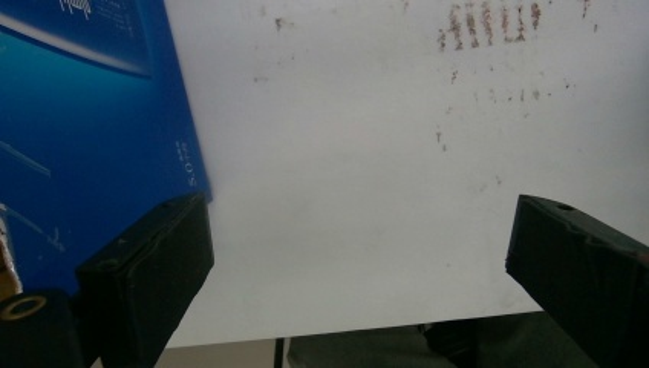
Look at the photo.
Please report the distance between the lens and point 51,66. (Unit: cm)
13.0 cm
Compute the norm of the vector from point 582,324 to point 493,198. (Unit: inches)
8.3 in
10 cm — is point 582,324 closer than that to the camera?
Yep
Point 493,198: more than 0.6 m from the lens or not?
Nope
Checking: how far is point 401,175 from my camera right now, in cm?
26.2 cm
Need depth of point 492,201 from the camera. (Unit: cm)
26.5 cm
